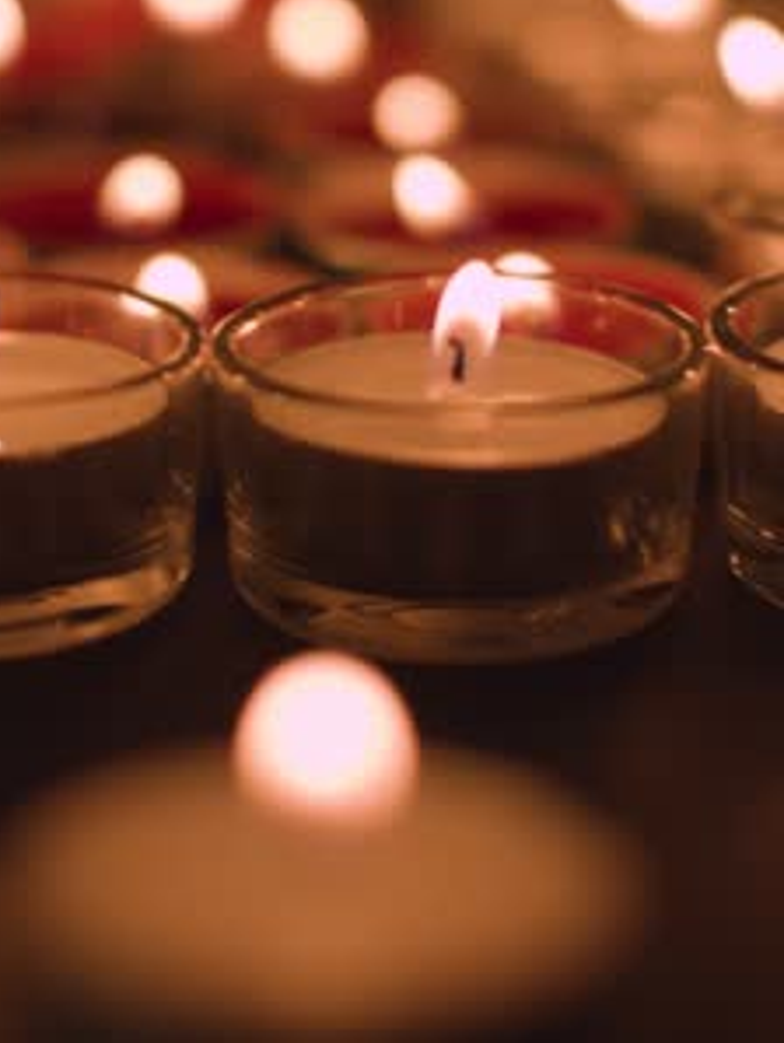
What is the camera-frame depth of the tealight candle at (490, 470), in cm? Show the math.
Edge pixels: (219, 467), (700, 467)
Physical span across the view ~ 3.7 cm
Span in pixels = 700 - 219 = 481 px
Focal length ~ 4240 px
Distance = focal length * physical span / span in pixels = 4240 * 3.7 / 481 = 32.6 cm
